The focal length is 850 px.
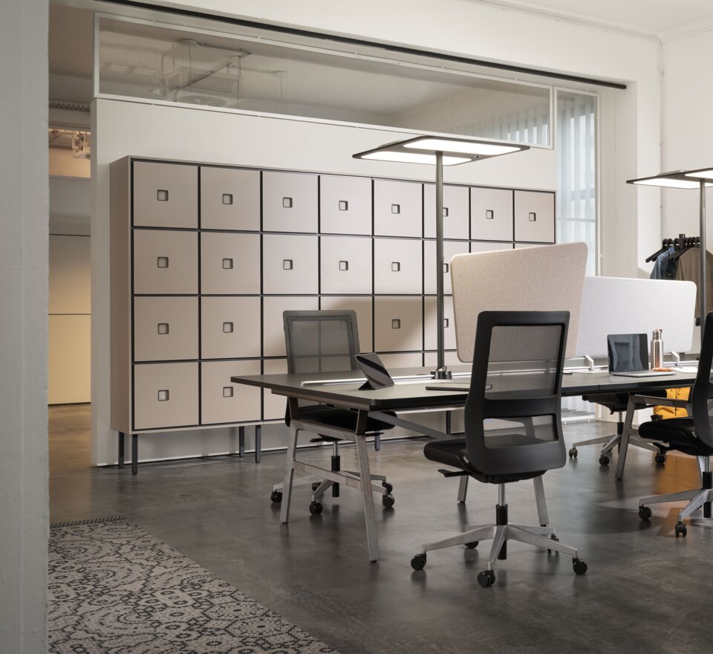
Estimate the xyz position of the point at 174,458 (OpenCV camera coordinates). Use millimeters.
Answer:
(-1312, 952, 6133)

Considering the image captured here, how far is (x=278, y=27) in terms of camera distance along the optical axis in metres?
6.48

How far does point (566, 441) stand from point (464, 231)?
1.89m

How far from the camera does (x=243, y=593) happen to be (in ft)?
10.3

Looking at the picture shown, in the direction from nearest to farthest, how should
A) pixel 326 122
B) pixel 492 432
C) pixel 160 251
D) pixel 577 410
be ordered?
pixel 492 432 → pixel 160 251 → pixel 326 122 → pixel 577 410

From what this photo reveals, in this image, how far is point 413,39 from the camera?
22.6 feet

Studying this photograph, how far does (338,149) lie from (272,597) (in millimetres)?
4446

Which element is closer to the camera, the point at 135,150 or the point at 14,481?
the point at 14,481

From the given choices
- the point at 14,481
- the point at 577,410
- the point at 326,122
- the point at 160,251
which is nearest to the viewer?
the point at 14,481

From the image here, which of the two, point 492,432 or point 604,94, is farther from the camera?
point 604,94

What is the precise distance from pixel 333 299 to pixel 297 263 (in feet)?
1.31

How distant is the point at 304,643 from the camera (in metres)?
2.63

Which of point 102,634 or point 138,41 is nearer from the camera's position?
point 102,634

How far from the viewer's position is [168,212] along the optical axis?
19.0 feet

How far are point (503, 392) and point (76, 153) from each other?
7655mm

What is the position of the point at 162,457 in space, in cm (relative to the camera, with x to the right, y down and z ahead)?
(-139, 94, 609)

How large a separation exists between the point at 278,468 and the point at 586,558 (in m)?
2.66

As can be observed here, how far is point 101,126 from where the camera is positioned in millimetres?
5898

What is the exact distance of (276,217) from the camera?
618 centimetres

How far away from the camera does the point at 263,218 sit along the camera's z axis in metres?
6.13

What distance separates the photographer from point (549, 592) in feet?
10.3

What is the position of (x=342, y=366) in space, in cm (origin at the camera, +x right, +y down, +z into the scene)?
(-8, 23, 501)

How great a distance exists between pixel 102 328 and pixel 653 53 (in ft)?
19.4
